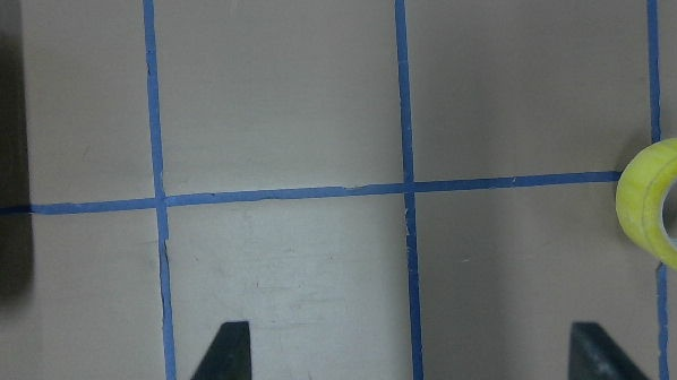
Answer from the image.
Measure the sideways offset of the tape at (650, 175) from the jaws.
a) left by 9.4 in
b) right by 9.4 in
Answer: b
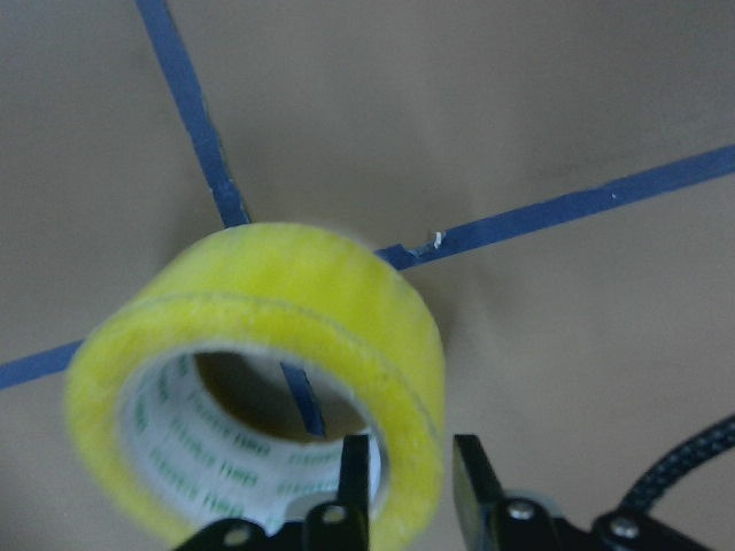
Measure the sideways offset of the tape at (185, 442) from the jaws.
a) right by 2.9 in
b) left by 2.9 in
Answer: b
